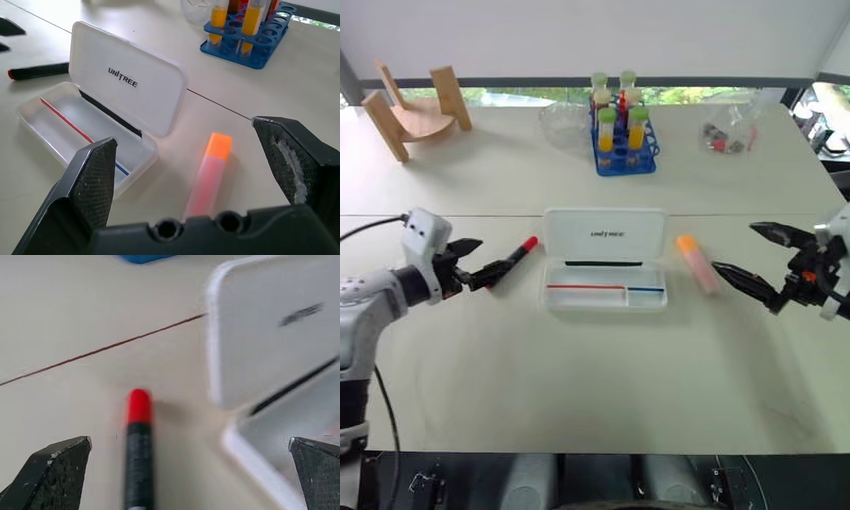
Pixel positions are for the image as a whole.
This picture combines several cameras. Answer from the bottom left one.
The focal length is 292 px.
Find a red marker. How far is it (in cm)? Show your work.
Position in the image: (136, 491)
Edge pixels: (124, 494), (154, 494)
Size in the image = 154 - 124 = 30 px
True size: about 1.7 cm
Distance = focal length * true size / size in the image = 292 * 1.7 / 30 = 16.5 cm
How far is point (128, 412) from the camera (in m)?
0.198
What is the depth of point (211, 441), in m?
0.210
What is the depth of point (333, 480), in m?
0.077
